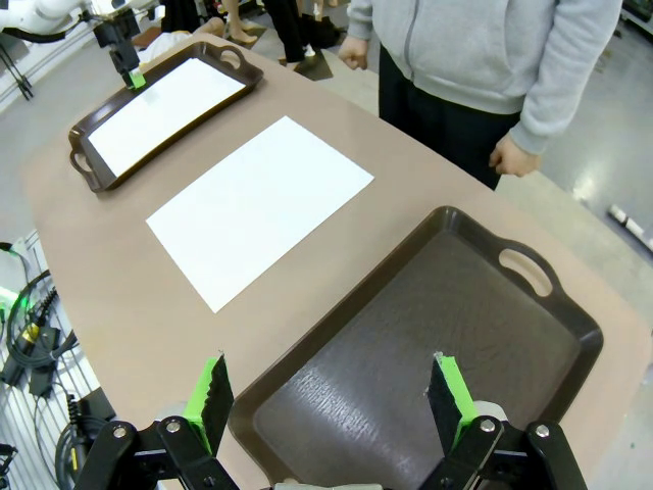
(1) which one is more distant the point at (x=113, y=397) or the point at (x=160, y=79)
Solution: The point at (x=160, y=79).
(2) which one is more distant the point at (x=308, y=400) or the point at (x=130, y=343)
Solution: The point at (x=130, y=343).
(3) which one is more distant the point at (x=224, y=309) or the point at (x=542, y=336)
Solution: The point at (x=224, y=309).
